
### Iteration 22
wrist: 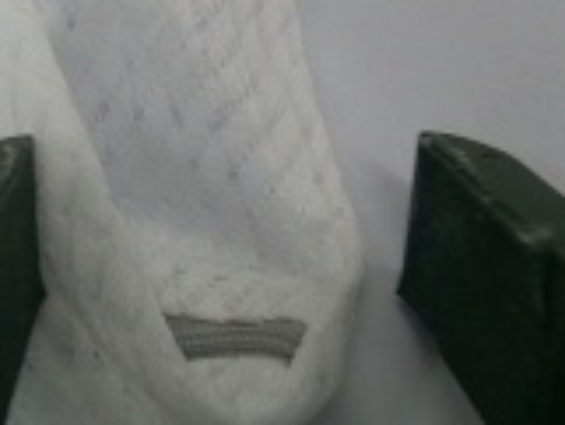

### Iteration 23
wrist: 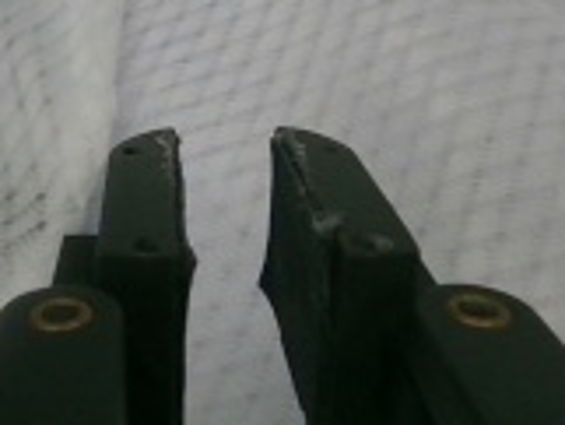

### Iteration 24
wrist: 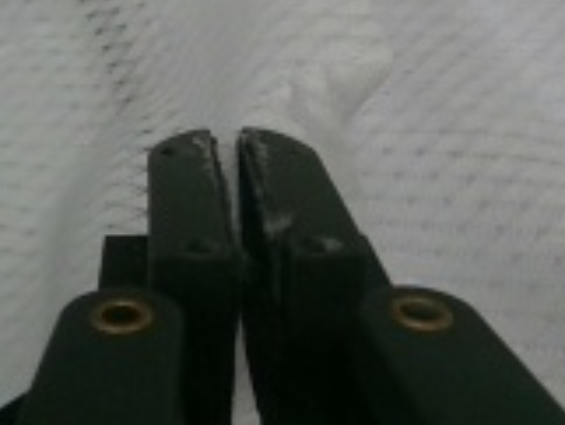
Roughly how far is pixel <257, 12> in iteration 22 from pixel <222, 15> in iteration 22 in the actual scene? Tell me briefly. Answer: About 0.5 centimeters, straight-line.
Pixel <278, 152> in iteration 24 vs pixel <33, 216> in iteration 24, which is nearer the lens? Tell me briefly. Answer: Going with pixel <278, 152> in iteration 24.
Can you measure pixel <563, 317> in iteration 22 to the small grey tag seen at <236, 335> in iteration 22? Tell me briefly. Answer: Roughly 3.5 centimeters in a straight line.
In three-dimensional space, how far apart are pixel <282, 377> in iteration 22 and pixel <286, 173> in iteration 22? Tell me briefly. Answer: approx 2.5 centimeters
